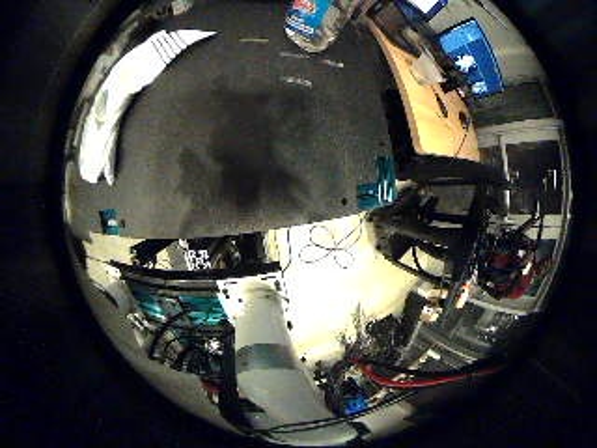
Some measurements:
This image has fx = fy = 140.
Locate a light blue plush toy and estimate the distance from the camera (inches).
No light blue plush toy in view, so I can't say.
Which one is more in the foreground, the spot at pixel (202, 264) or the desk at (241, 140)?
The desk at (241, 140) is closer to the camera.
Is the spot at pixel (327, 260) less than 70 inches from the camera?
Yep
